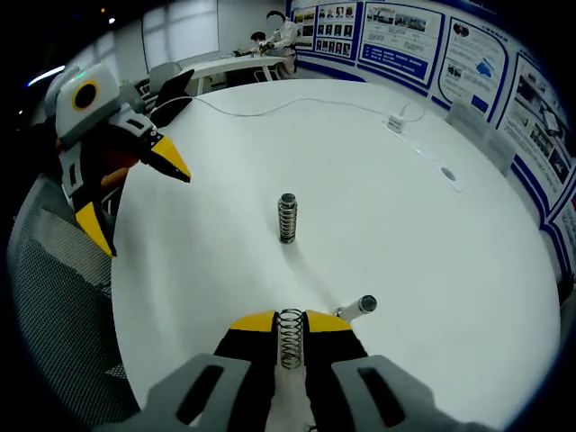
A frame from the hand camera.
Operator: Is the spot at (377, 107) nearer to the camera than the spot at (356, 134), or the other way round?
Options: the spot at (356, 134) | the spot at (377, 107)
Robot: the spot at (356, 134)
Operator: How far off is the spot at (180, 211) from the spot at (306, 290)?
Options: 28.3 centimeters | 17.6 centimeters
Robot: 17.6 centimeters
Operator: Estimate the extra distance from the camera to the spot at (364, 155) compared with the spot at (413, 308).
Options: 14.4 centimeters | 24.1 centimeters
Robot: 14.4 centimeters
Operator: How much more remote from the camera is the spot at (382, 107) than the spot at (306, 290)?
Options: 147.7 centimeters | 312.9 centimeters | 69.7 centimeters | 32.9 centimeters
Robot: 32.9 centimeters
